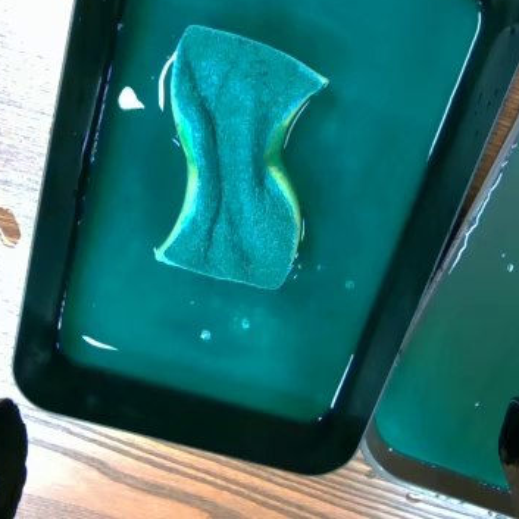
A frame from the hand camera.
- What move in the plane normal to the approach direction makes the tool tip face the green sponge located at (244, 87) head-on, in m?
= 0.008 left, 0.046 up
- What's the forward offset of the green sponge from the fingertips along the tool axis, in m?
= 0.152
